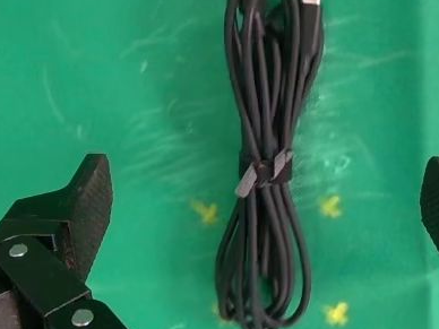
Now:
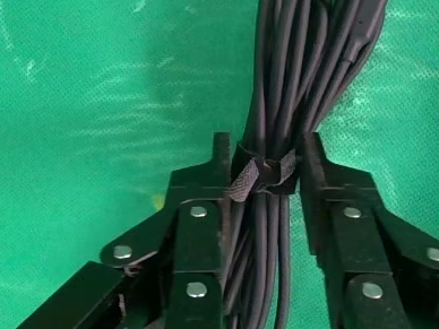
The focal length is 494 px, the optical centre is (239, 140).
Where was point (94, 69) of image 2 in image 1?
[123, 120]
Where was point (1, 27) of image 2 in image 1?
[51, 107]
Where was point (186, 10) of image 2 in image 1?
[177, 61]
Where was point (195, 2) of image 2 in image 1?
[182, 54]
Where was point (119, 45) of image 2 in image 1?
[136, 99]
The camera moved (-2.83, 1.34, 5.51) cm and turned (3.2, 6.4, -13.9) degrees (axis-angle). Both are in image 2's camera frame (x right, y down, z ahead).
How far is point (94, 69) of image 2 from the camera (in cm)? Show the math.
Match in image 1: (123, 120)
Lens distortion: small
Without the rotation = (123, 120) rotated by (-3.2, -6.4, 13.9) degrees = (69, 112)
Shift in y = 112 - 69 = 43 px
Pixels from centre = 112 - 140 = -28 px
Depth = (focal length · move down - pixels from centre · move ahead) / shift = (494 · 1.34 - (-28) · 5.51) / 43 = (661.96 - (-154.28)) / 43 = 816.24 / 43 = 19.0 cm
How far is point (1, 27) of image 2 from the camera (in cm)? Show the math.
Match in image 1: (51, 107)
Lens distortion: small
Without the rotation = (51, 107) rotated by (-3.2, -6.4, 13.9) degrees = (-3, 80)
Shift in y = 80 - 27 = 53 px
Pixels from centre = 80 - 140 = -60 px
Depth = (focal length · move down - pixels from centre · move ahead) / shift = (494 · 1.34 - (-60) · 5.51) / 53 = (661.96 - (-330.6)) / 53 = 992.56 / 53 = 18.7 cm
